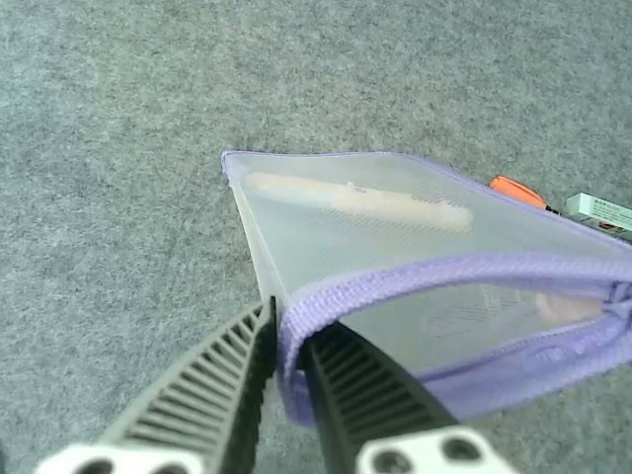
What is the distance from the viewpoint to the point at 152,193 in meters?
0.289

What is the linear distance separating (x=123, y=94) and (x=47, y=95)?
48mm

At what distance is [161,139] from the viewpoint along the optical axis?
299 millimetres

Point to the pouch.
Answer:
[395,247]

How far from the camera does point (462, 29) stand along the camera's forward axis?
36.7 centimetres

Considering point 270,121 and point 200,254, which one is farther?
point 270,121

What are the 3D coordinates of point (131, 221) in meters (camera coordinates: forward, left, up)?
(0.282, 0.115, 0.009)

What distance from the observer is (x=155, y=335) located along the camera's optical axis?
0.876ft

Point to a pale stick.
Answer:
[361, 197]

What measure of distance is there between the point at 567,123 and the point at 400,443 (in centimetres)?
36.1

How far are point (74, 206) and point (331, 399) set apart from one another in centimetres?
24.7

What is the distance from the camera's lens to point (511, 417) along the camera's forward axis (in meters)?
0.287

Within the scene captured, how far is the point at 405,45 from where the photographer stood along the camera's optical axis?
353 millimetres

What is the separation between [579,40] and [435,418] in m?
0.415

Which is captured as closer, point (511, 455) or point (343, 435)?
point (343, 435)

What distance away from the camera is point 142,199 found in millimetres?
287

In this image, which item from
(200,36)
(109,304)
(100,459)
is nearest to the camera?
(100,459)

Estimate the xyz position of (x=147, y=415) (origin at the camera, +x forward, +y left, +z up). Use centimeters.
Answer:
(8.6, 3.2, -3.4)

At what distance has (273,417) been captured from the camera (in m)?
0.266
